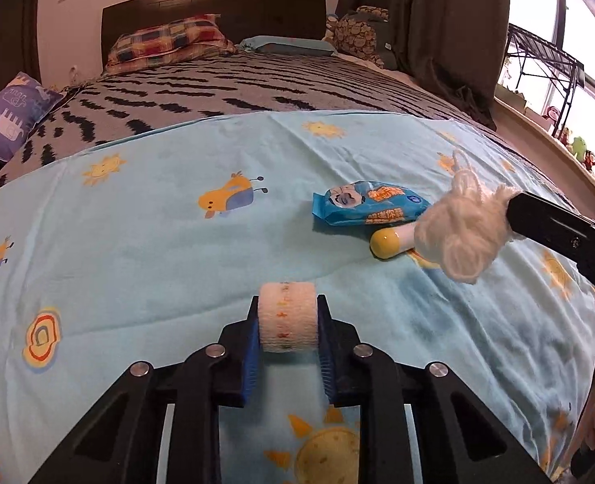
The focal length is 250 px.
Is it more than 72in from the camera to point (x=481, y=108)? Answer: no
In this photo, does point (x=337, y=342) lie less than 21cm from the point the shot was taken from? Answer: yes
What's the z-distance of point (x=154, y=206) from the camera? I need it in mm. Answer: 185mm
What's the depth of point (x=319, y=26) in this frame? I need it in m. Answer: 1.258m
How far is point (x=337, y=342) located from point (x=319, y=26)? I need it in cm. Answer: 192.7cm
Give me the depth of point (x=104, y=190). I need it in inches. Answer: 7.7in
